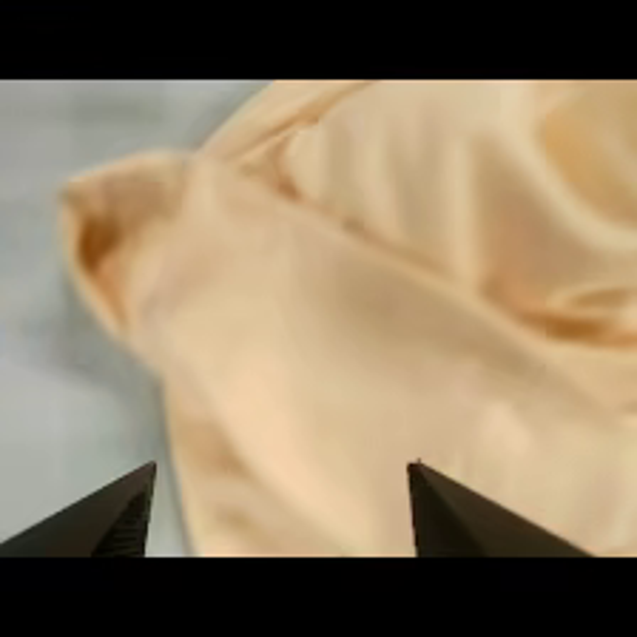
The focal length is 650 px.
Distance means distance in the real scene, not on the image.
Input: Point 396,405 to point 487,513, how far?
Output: ~13.3 centimetres
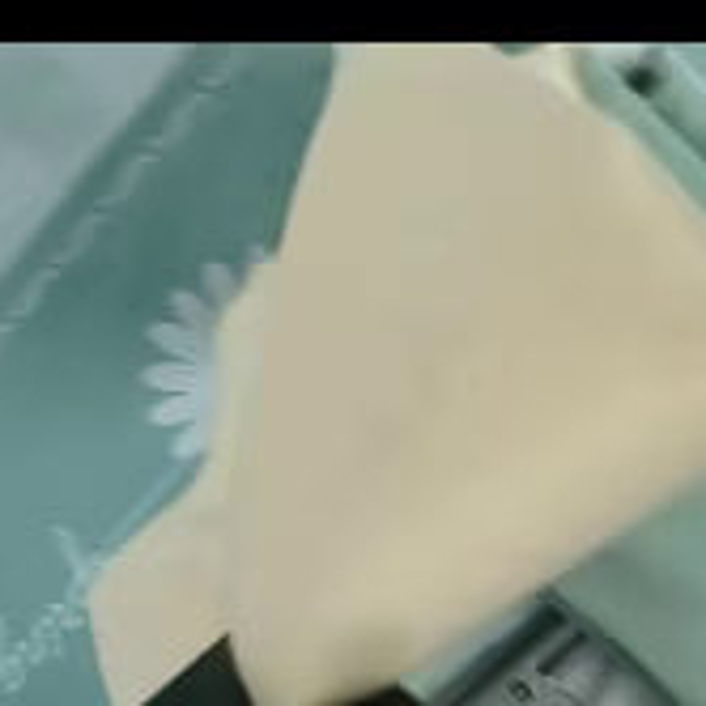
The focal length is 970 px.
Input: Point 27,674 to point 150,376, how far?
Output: ~18.6 centimetres
